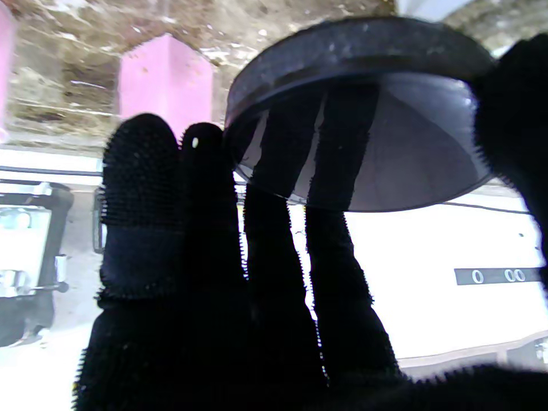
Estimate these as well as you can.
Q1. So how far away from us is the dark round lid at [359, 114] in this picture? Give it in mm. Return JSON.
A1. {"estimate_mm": 82}

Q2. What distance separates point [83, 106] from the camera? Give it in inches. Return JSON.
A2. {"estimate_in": 12.5}

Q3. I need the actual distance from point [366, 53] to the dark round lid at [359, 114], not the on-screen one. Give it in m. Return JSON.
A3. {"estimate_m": 0.016}

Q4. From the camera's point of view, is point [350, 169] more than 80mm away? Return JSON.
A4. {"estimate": true}

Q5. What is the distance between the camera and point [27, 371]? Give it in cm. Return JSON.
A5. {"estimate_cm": 39.2}

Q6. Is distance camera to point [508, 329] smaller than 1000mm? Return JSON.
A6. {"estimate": true}

